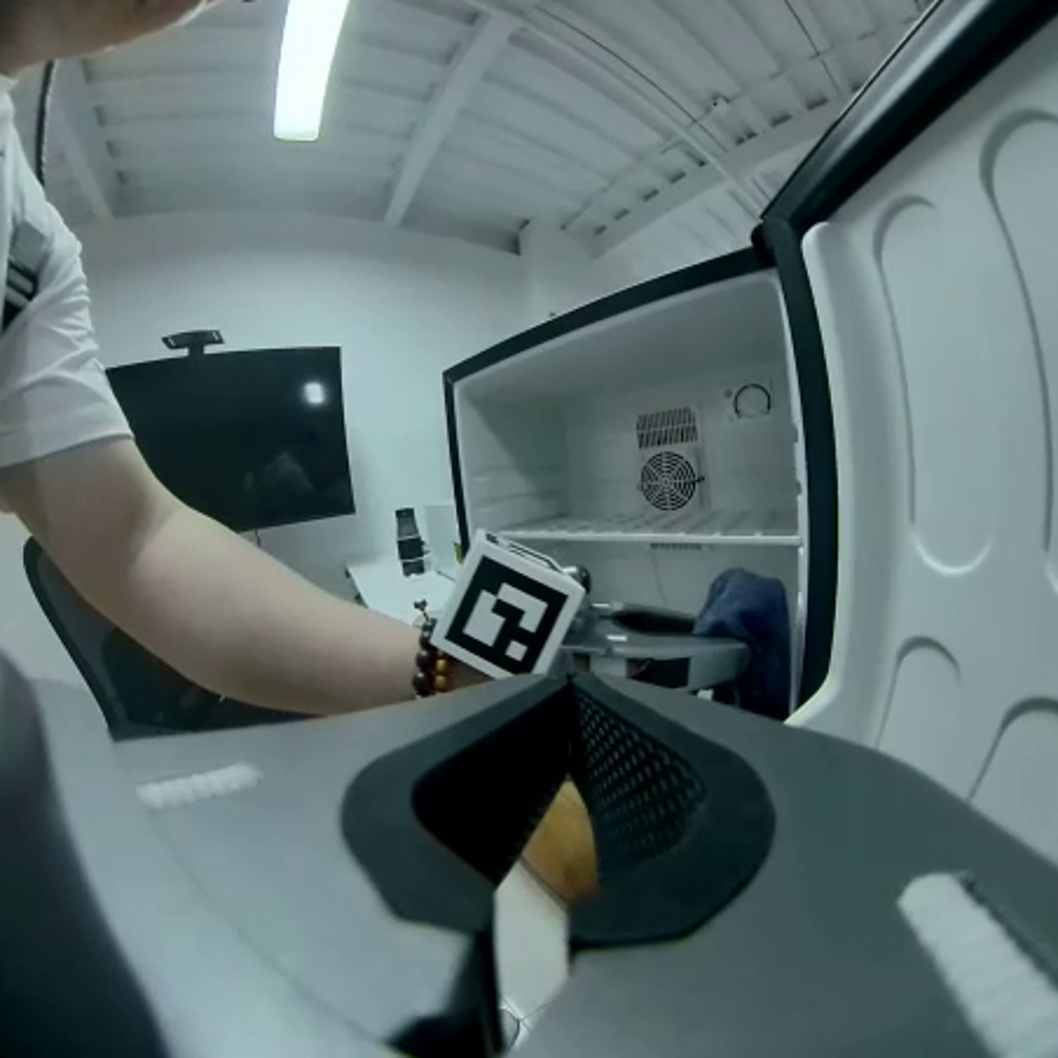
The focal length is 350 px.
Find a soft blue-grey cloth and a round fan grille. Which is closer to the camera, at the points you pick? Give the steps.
Soft blue-grey cloth: at (745, 605), depth: about 21.7 cm
Round fan grille: at (668, 481), depth: about 48.0 cm
Depths: 21.7 < 48.0
Closer to the camera: soft blue-grey cloth
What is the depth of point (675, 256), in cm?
281.0
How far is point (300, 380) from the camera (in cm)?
120.5
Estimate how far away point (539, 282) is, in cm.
222.9
